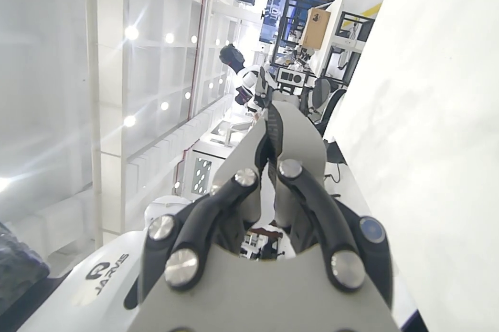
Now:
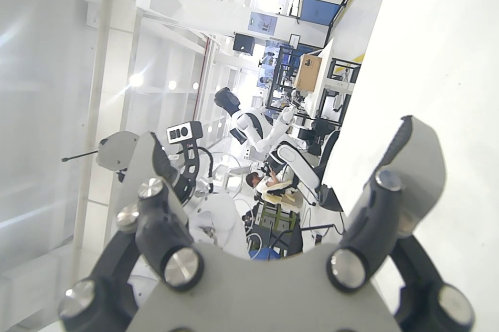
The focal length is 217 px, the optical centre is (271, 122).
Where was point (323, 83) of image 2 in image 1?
[331, 40]
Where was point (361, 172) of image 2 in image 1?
[364, 130]
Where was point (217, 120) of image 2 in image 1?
[218, 77]
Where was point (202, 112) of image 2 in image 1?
[202, 68]
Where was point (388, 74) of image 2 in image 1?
[398, 42]
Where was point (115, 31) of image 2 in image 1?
out of view
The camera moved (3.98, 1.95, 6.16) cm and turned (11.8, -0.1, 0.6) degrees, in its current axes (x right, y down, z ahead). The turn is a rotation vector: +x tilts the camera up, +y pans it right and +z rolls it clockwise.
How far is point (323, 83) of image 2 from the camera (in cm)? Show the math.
Match in image 1: (331, 40)
Lens distortion: small
Corrected for the turn = (331, 40) rotated by (-11.8, 0.1, -0.6) degrees = (328, 87)
Disparity in x = 328 - 323 = 5 px, too small to triangulate
Estimated depth: about 159.3 cm
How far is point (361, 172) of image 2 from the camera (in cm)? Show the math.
Match in image 1: (364, 130)
Lens distortion: small
Corrected for the turn = (364, 130) rotated by (-11.8, 0.1, -0.6) degrees = (367, 175)
Disparity in x = 367 - 361 = 6 px, too small to triangulate
Estimated depth: about 43.7 cm
